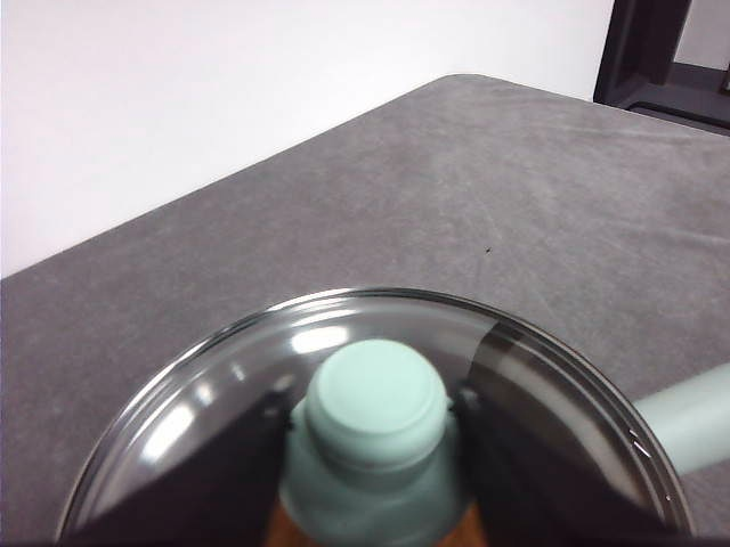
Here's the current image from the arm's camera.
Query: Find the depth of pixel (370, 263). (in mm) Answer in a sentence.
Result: It's about 443 mm away.
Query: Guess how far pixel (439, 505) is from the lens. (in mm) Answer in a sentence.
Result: It's roughly 108 mm from the lens.
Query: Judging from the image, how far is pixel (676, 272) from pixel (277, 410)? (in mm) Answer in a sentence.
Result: They're about 419 mm apart.
